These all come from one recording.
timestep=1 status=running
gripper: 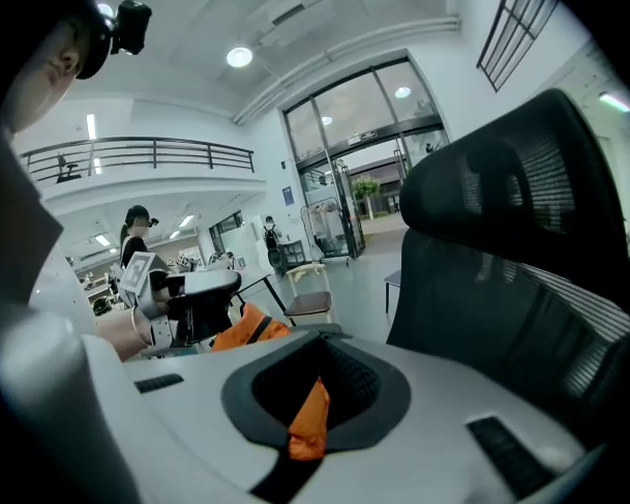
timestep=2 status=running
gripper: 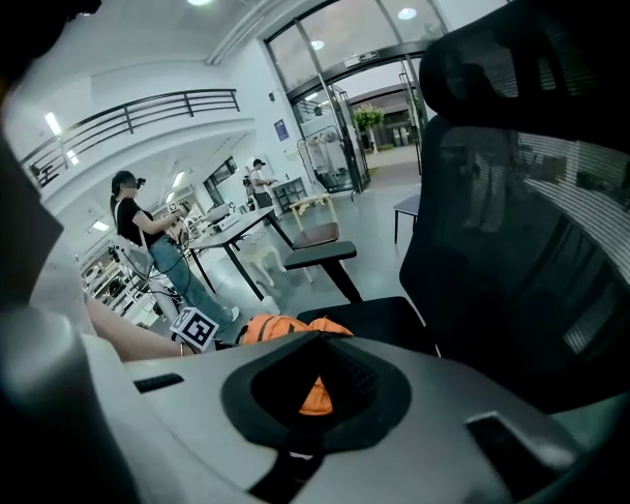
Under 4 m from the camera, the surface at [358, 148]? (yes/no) Yes.
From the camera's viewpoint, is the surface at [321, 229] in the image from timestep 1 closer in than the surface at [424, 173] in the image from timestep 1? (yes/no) No.
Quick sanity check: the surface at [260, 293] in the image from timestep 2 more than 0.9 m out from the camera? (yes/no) Yes.
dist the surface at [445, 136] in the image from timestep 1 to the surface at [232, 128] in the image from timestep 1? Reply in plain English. Close to 5.22 m.
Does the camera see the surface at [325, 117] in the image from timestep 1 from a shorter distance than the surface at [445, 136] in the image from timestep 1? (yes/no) No.
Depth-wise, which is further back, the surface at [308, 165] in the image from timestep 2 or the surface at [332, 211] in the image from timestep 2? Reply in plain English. The surface at [308, 165] in the image from timestep 2 is deeper.
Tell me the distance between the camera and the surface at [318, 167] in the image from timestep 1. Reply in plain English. Maybe 3.53 m.
